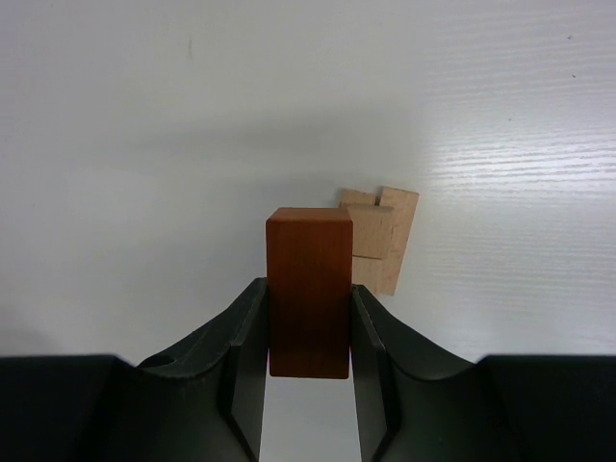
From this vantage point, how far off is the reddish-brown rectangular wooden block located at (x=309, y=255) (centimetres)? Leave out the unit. 12.7
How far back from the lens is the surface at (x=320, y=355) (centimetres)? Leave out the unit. 13.4
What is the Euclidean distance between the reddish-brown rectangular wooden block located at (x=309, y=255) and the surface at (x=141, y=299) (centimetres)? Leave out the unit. 26.9
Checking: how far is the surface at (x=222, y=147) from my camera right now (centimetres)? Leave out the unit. 29.6
